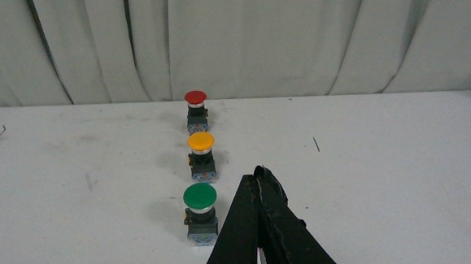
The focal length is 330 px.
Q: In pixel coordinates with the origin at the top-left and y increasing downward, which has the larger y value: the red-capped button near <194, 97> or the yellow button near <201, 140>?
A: The yellow button
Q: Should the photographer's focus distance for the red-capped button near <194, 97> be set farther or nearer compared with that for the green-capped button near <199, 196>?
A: Farther
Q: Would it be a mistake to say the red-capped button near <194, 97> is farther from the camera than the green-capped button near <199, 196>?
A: No
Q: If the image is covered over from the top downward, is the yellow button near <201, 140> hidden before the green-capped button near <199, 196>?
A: Yes
